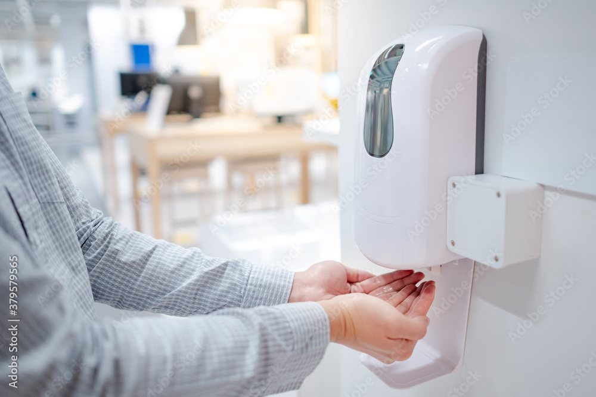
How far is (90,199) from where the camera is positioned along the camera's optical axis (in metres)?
4.33

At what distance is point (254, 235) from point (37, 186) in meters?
0.79

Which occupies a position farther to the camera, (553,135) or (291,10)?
(291,10)

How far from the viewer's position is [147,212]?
4.00 metres

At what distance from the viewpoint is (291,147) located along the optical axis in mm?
3262

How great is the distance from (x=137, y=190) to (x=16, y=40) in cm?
750

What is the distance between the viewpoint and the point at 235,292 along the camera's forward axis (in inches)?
28.5

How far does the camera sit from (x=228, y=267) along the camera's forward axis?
73 centimetres

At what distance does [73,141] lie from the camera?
28.5ft

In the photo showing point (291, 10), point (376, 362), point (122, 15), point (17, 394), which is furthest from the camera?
point (122, 15)

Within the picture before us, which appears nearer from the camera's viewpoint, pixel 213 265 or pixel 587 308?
pixel 587 308

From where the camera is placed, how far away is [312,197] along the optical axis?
4.39 metres

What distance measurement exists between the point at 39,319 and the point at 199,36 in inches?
219

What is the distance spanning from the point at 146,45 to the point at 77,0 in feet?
4.12

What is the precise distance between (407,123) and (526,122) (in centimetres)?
13

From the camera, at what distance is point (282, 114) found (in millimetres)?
3215

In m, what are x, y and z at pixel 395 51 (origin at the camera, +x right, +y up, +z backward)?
(0.13, 0.19, -0.59)

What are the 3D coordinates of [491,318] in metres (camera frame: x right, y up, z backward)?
(0.26, -0.16, -0.61)

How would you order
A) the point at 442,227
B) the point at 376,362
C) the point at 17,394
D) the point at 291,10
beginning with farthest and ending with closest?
the point at 291,10, the point at 376,362, the point at 442,227, the point at 17,394

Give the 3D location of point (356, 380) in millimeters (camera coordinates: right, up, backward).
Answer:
(116, -363, -906)

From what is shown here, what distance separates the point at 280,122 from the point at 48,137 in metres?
6.97

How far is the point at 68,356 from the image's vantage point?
1.45 feet

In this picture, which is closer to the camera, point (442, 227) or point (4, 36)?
point (442, 227)
